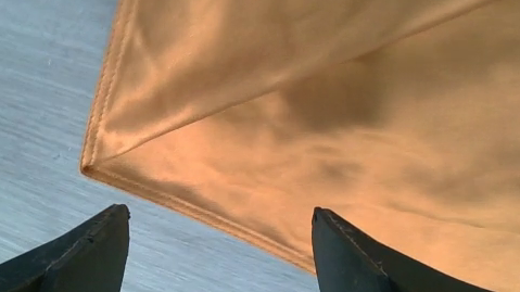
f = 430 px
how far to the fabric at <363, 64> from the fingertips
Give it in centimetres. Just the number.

8.8

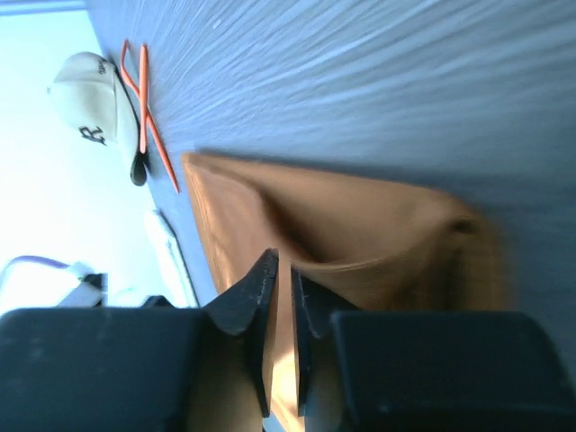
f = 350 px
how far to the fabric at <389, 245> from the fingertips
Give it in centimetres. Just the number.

6.1

